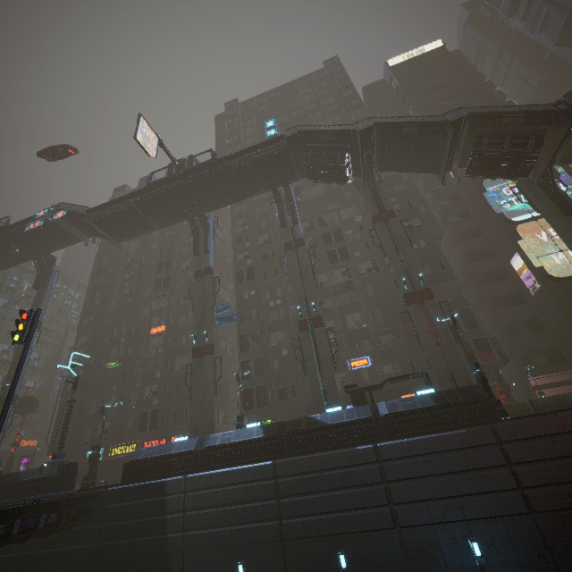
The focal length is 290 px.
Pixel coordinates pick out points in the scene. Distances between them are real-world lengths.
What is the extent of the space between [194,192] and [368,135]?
18779mm

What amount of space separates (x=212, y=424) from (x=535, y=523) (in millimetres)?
20406

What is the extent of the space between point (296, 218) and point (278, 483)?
23.6 meters

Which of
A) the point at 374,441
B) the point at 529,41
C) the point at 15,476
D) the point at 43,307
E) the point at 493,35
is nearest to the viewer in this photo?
the point at 374,441

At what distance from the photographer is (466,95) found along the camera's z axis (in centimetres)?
4059

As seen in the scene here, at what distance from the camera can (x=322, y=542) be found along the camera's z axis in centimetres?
1476

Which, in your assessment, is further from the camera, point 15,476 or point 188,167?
point 188,167

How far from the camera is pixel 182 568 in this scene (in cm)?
1602

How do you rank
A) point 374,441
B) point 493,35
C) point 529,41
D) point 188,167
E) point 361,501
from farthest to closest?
point 493,35 → point 529,41 → point 188,167 → point 374,441 → point 361,501

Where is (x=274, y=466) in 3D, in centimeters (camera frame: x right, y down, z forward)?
(-67, 1074, 1706)

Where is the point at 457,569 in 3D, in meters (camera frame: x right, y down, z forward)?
(7.73, 12.82, 12.92)

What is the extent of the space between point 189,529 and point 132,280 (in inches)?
1363

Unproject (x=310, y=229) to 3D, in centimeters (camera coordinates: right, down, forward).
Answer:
(335, -775, 3903)

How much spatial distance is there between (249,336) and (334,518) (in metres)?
19.7

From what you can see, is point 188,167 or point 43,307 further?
point 43,307

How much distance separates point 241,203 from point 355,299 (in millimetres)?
22964

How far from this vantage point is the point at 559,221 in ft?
74.9

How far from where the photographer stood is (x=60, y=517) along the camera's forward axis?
16922 mm

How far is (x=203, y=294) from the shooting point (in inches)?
1216

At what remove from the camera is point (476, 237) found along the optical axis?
34.1m

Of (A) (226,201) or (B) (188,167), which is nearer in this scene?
(B) (188,167)

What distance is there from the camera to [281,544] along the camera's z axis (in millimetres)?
15188

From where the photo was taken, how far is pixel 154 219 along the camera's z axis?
3391cm
